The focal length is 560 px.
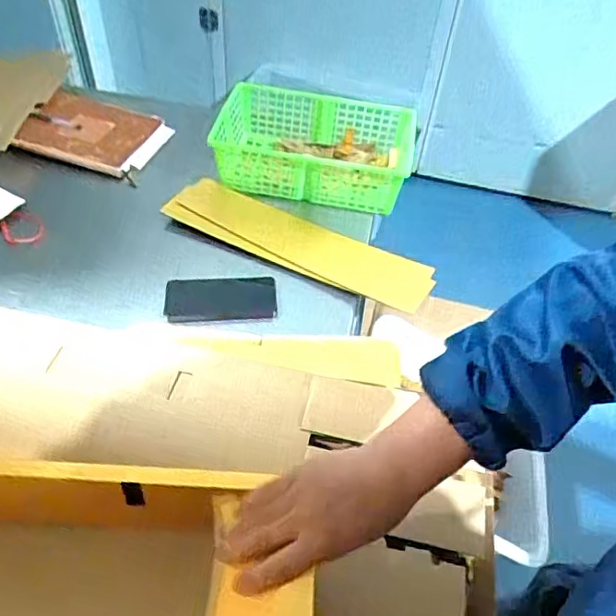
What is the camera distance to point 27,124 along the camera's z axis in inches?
39.58

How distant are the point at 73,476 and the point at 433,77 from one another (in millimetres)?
1717

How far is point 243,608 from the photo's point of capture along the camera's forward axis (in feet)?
1.379

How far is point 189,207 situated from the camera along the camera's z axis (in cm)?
90.2

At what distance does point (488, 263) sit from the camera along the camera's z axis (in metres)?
1.879

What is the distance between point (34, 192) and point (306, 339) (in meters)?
0.527

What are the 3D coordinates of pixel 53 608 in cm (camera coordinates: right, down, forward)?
(-23.8, 28.1, 51.9)

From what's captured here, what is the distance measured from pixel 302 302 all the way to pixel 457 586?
44.3cm

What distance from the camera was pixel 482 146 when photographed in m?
1.990

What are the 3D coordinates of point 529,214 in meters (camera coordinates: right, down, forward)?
(0.778, -0.327, 1.961)

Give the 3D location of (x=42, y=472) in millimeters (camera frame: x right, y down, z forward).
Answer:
(-220, 137, 464)

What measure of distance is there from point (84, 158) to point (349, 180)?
1.510 feet

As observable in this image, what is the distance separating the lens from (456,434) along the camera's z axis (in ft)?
1.345

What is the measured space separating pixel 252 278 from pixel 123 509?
42.9cm

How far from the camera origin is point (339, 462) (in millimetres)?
432

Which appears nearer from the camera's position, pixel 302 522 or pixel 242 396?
pixel 302 522

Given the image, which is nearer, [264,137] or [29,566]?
[29,566]

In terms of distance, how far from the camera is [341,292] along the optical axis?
83.3cm

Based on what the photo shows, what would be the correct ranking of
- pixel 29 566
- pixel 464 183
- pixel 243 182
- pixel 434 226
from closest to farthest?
1. pixel 29 566
2. pixel 243 182
3. pixel 434 226
4. pixel 464 183

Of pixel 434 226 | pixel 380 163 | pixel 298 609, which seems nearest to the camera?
pixel 298 609

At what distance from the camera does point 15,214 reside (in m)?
0.894

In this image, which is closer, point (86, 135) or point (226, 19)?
point (86, 135)

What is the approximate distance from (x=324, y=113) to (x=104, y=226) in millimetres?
447
